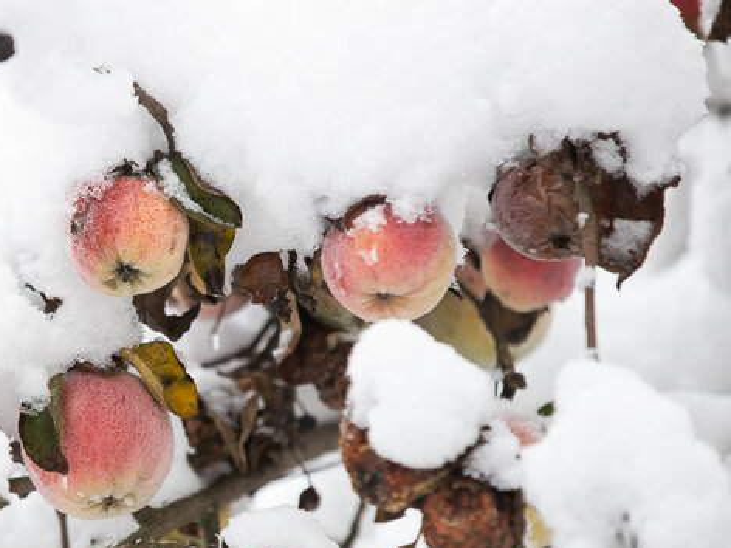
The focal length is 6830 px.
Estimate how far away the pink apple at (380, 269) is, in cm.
254.6
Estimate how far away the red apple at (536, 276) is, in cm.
268.1
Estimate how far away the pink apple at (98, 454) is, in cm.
257.7
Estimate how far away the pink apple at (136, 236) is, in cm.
255.4
